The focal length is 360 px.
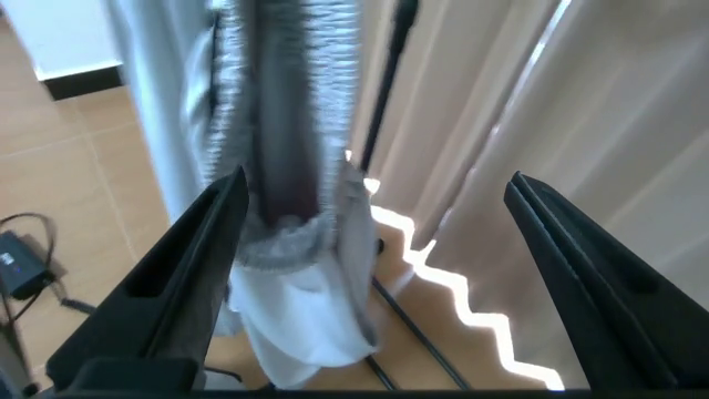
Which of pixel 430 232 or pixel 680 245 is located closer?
pixel 680 245

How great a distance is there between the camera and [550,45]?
56.2 cm

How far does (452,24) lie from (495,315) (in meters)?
0.750

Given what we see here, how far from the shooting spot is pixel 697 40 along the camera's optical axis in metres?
0.439

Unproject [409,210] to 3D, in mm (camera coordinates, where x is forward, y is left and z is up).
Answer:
(1071, -171, -29)

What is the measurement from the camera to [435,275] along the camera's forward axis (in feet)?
3.404

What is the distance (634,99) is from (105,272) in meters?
1.262

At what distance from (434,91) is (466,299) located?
0.588m

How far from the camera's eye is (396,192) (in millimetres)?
1059

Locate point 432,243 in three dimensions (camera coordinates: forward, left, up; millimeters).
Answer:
(1076, -242, -129)

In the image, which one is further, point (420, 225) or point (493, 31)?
point (420, 225)

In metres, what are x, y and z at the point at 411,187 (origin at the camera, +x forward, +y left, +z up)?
(0.998, -0.165, 0.035)

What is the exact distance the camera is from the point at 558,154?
64.6 cm

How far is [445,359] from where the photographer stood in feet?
2.991

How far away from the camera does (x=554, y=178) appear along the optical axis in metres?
0.677

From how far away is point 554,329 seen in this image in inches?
34.03

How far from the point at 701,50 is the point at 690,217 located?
0.253 metres

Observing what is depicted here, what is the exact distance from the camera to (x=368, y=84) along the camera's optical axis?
951 millimetres

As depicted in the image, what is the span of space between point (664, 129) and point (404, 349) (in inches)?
27.96

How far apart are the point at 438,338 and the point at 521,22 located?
2.469 ft

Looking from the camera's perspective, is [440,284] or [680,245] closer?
[680,245]
